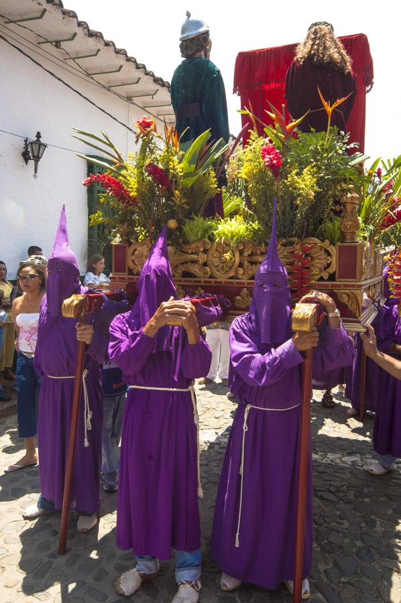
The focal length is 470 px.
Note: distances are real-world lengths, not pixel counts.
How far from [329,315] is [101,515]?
2.30 metres

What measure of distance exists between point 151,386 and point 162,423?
0.72 feet

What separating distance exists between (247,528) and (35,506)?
5.81 feet

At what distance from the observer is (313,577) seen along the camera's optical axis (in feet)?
9.28

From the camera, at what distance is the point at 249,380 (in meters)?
2.49

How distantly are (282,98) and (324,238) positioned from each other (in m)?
3.03

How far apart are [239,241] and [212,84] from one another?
1509mm

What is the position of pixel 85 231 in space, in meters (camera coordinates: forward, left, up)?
(8.99, 2.19, 1.34)

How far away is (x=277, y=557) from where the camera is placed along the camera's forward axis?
255 cm

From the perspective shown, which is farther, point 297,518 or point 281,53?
point 281,53

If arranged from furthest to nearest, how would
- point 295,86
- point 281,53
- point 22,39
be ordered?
point 22,39 → point 281,53 → point 295,86

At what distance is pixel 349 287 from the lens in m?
2.83

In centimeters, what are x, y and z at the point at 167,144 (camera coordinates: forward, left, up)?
(314, 22, 105)

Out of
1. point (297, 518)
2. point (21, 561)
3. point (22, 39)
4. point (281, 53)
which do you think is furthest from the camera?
point (22, 39)

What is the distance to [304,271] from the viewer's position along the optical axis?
9.35 ft

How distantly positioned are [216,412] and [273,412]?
10.3 feet

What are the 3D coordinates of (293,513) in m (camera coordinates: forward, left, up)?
(2.61, -0.51, -1.17)

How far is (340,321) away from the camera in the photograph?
2570 mm

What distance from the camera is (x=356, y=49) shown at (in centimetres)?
484

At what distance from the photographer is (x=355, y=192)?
3008 millimetres

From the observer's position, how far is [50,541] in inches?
125

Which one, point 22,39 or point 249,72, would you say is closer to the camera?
point 249,72
